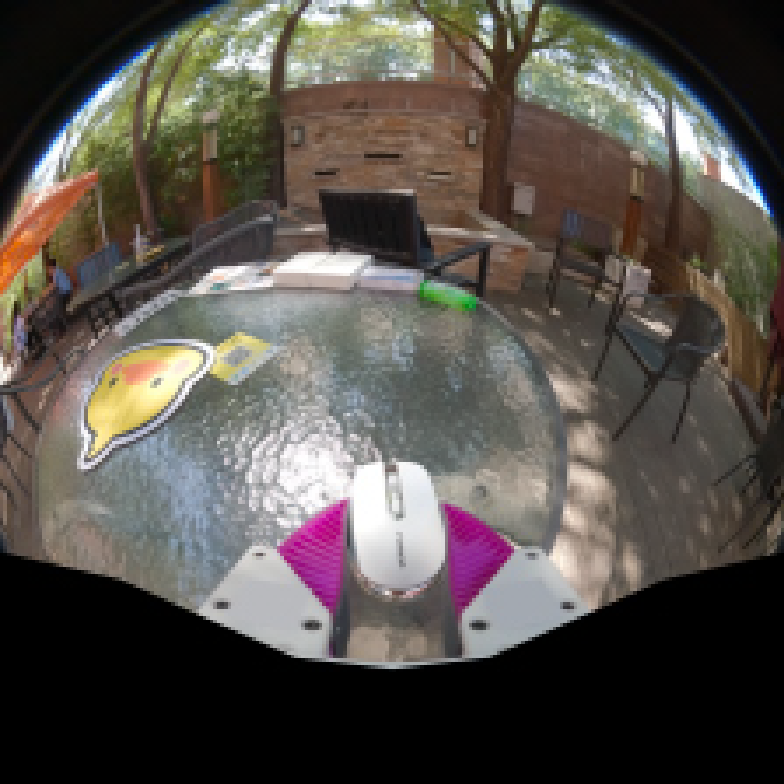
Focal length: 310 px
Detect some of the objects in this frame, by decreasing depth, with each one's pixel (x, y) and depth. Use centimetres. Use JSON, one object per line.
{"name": "black metal chair", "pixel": [568, 222], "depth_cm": 194.0}
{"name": "black metal chair", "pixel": [201, 239], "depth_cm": 161.3}
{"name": "black metal chair", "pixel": [386, 225], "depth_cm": 89.6}
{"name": "black metal chair", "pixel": [253, 239], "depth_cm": 80.7}
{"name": "white box", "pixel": [295, 271], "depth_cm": 48.9}
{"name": "white box", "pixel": [334, 271], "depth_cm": 48.9}
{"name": "green plastic object", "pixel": [432, 292], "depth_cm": 46.2}
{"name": "yellow card", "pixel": [239, 355], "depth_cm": 34.6}

